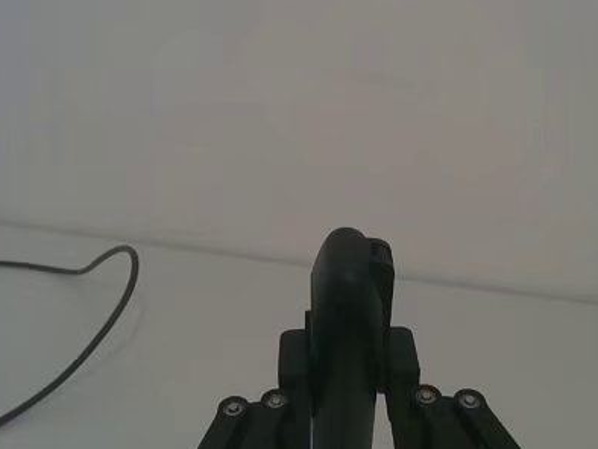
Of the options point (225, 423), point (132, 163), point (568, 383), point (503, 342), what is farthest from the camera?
point (132, 163)

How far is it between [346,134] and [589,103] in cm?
18.5

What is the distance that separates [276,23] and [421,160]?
0.516ft

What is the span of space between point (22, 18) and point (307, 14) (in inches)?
10.31

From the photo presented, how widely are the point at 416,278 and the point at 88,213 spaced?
1.090 ft

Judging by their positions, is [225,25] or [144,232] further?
[144,232]

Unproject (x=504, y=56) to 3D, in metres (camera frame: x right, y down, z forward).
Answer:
(0.150, -0.122, 0.430)

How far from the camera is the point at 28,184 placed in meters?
0.617

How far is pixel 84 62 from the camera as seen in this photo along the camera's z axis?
1.759ft

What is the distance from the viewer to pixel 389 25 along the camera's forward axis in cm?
44.5

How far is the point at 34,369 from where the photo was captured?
0.382 meters

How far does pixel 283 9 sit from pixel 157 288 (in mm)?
242

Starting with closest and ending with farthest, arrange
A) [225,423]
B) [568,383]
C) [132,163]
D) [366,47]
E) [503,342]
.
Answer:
1. [225,423]
2. [568,383]
3. [503,342]
4. [366,47]
5. [132,163]

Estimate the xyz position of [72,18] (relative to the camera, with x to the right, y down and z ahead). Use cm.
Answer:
(-19.4, -17.6, 52.1)

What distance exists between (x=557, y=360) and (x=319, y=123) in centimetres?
25.7

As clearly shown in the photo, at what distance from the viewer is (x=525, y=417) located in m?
0.338

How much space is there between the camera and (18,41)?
54.7 cm

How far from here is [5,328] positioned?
42.8cm

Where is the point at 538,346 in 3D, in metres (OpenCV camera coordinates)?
(0.167, 0.086, 0.408)

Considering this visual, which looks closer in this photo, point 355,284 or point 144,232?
point 355,284

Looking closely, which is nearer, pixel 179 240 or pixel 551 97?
pixel 551 97

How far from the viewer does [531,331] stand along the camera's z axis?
42.5 cm

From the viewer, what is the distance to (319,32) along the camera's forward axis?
0.463 m
